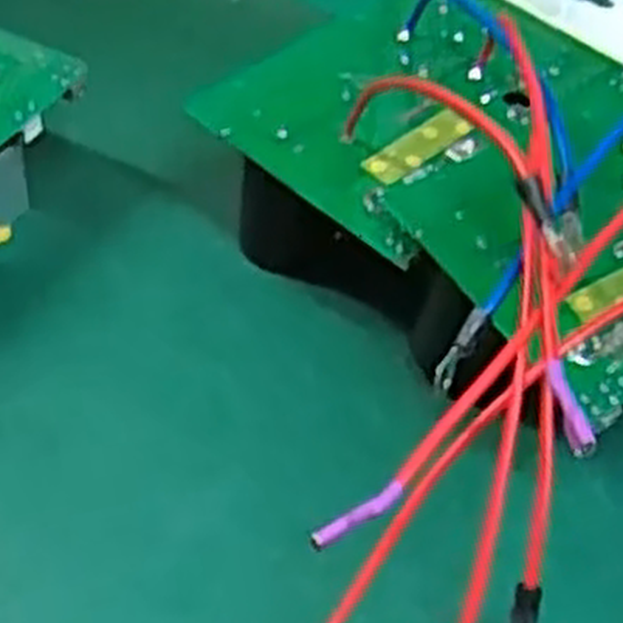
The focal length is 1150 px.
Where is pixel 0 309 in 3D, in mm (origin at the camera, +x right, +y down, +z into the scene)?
(-121, -1, 447)

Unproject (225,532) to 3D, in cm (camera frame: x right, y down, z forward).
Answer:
(-2.9, 7.6, 39.1)

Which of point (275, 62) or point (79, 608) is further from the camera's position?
point (275, 62)

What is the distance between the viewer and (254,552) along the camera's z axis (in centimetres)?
38.7

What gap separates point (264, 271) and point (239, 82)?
7.5cm

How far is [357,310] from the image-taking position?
1.505 ft

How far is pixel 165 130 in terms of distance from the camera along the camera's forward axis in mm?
516

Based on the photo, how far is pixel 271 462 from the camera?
0.412 metres

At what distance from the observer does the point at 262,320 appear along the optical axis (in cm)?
45.5

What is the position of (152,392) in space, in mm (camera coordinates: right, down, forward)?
(-59, 30, 426)

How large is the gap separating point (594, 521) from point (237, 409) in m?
0.133

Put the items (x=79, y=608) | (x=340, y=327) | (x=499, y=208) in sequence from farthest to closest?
(x=340, y=327) > (x=499, y=208) > (x=79, y=608)

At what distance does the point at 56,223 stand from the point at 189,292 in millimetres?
68

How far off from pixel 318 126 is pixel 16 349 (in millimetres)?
143

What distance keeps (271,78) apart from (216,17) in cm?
12.9

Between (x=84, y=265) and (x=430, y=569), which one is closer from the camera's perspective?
(x=430, y=569)

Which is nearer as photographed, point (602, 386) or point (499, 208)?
point (602, 386)

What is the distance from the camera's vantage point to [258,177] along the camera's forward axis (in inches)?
18.31

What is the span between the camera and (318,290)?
1.516 ft

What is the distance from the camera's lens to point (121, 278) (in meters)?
0.464

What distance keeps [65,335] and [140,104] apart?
13.8 centimetres

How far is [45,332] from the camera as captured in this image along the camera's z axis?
0.442 m

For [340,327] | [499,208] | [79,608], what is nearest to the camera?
[79,608]
